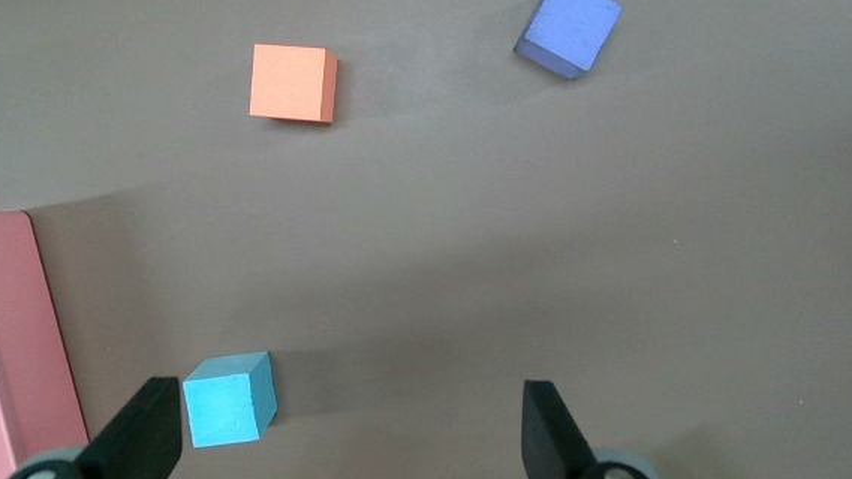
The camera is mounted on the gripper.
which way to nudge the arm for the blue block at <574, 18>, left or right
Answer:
right
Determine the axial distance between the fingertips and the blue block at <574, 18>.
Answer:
The blue block at <574, 18>: 31.6cm.
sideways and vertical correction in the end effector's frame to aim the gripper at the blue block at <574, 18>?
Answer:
It's 15.7cm right and 16.0cm up in the gripper's frame.
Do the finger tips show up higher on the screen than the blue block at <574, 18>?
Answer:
No.
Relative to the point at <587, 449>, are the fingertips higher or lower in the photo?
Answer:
In the photo, the fingertips appear higher than the point at <587, 449>.
